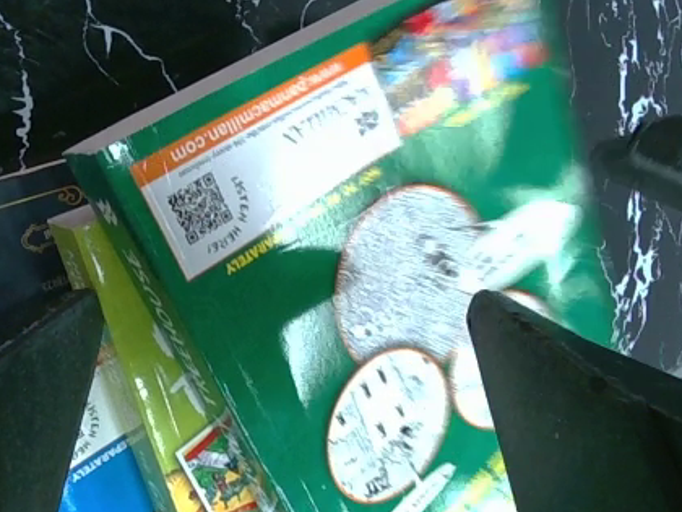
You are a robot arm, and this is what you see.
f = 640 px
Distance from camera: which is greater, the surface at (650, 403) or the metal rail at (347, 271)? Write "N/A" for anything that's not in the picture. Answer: N/A
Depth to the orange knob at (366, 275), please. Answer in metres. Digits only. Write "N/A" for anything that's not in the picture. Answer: N/A
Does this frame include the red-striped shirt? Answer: nope
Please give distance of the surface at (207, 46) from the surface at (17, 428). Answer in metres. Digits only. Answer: 0.163
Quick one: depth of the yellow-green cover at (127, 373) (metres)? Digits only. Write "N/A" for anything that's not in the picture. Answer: 0.157
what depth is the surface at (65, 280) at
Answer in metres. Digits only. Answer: 0.183
